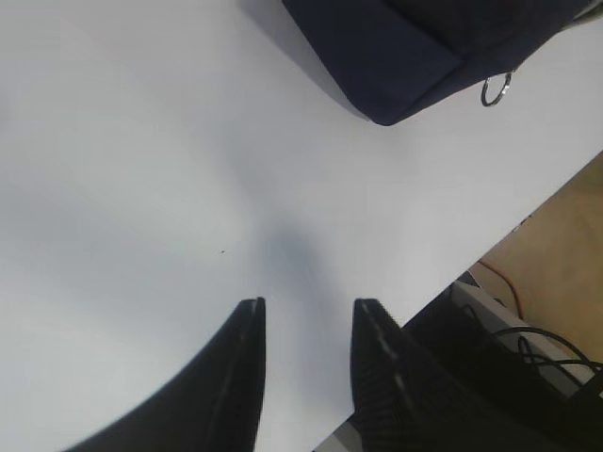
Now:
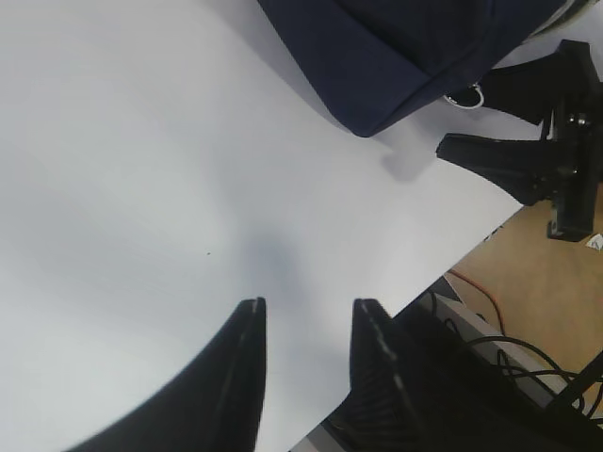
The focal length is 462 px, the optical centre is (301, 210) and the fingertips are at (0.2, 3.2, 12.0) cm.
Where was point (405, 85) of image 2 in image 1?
[433, 70]
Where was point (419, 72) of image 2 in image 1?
[450, 56]
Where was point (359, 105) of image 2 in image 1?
[382, 95]
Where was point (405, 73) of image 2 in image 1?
[436, 61]
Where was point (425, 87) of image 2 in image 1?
[456, 72]
